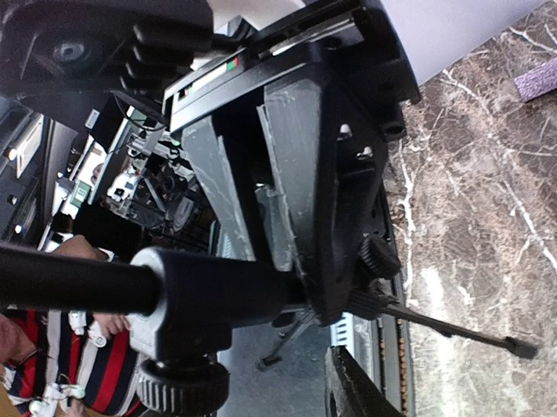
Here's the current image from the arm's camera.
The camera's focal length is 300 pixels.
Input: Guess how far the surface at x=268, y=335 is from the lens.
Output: 0.535 metres
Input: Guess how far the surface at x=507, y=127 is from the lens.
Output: 0.314 metres
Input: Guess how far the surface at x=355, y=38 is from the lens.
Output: 0.081 metres
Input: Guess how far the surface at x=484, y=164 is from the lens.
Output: 0.332 metres
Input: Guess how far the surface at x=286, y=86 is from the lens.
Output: 0.079 metres
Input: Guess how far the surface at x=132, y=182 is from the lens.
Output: 3.270 metres
